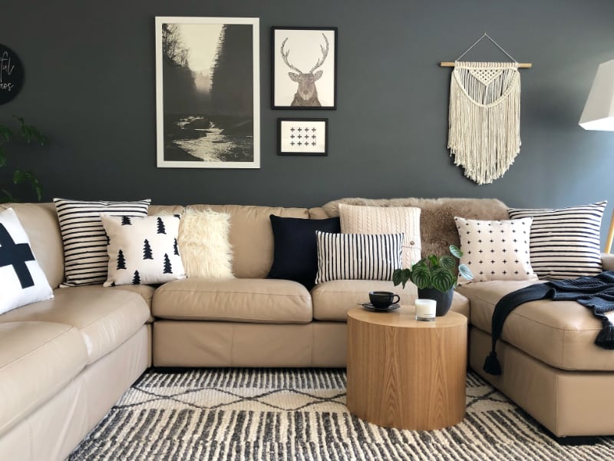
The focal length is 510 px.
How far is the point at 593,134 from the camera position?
144 inches

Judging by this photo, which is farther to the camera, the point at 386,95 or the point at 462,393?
the point at 386,95

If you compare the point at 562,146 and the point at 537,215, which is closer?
the point at 537,215

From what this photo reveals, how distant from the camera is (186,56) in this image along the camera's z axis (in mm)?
3520

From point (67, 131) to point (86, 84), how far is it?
0.35 metres

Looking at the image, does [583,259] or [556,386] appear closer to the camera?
[556,386]

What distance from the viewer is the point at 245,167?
3582 millimetres

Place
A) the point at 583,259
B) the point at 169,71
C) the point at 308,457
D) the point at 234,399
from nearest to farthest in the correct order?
the point at 308,457, the point at 234,399, the point at 583,259, the point at 169,71

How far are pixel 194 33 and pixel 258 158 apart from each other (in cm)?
96

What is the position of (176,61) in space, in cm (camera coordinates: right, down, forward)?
(-90, -117, 352)

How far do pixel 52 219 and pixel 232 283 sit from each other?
3.44 feet

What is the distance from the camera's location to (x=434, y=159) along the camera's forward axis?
142 inches

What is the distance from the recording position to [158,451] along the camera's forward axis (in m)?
1.74

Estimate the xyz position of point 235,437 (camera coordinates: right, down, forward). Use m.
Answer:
(-0.26, 0.75, 1.85)

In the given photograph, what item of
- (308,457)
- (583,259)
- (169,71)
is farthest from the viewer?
(169,71)

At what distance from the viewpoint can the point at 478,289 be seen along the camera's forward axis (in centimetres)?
260

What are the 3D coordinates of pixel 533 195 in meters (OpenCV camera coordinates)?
(1.62, -0.25, 3.65)

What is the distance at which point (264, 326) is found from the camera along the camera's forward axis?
256 centimetres

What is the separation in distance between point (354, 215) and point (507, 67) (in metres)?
1.61

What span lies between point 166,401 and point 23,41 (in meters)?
2.76

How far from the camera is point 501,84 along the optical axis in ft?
11.7

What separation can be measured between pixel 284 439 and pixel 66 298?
1090 mm

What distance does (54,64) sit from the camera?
352cm
